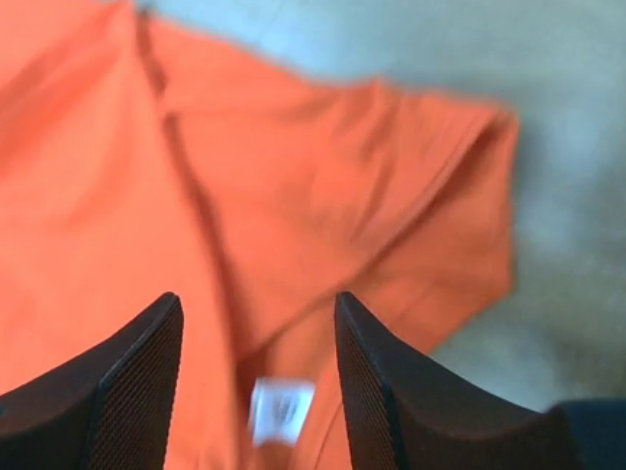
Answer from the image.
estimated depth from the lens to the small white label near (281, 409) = 234 millimetres.
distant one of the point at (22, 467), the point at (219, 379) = The point at (219, 379).
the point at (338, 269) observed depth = 222 millimetres.
